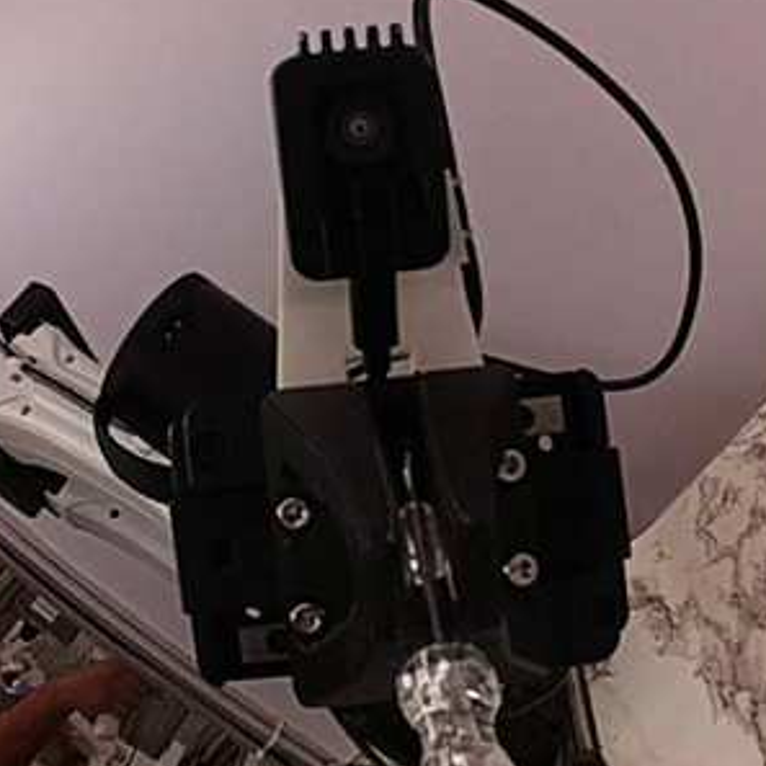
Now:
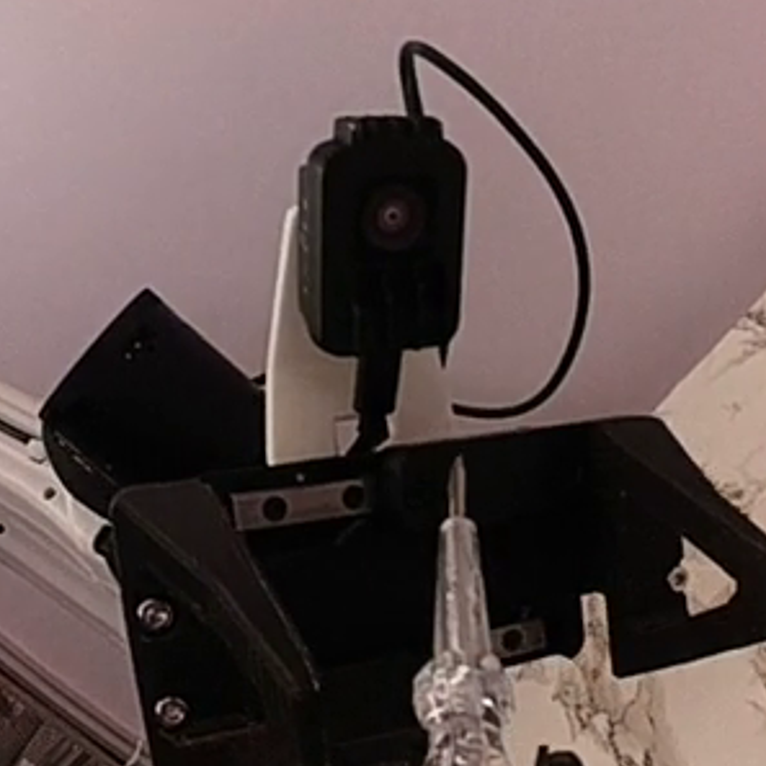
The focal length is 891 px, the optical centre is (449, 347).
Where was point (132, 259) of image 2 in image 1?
[252, 234]
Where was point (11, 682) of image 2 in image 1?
[152, 668]
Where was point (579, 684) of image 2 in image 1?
[722, 660]
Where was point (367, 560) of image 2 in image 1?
moved
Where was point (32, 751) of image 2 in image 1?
[183, 734]
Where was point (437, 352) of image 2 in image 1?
moved
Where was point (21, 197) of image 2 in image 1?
[135, 179]
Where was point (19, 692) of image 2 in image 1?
[161, 678]
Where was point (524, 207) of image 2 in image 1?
[654, 156]
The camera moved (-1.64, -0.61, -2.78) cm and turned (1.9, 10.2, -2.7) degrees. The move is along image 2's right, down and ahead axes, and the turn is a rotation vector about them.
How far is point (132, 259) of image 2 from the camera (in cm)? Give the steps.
Match in image 1: (252, 234)
Lens distortion: too large to triangulate
Depth by eye ≈ 65.5 cm
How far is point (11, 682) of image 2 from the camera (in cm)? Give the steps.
Match in image 1: (152, 668)
Lens distortion: too large to triangulate
Depth by eye ≈ 68.9 cm
